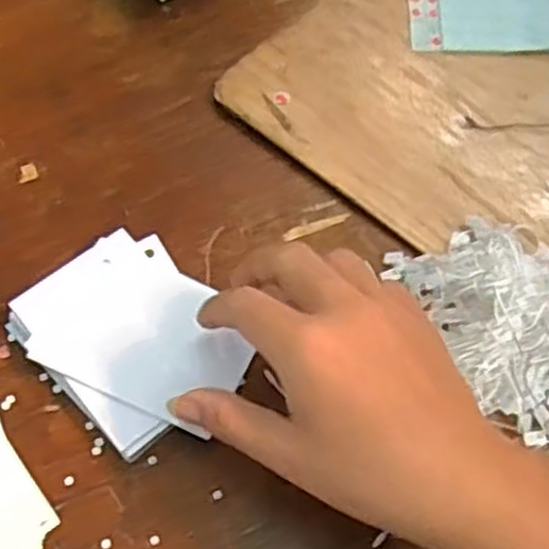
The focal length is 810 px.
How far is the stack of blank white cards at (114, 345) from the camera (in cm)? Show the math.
Edge pixels: (48, 274), (205, 437)
Actual span ≈ 11.3 cm
Apparent span = √((205 - 48)² + (437 - 274)²) = 226 px
Depth = focal length × actual span / apparent span = 810 × 11.3 / 226 = 40.5 cm
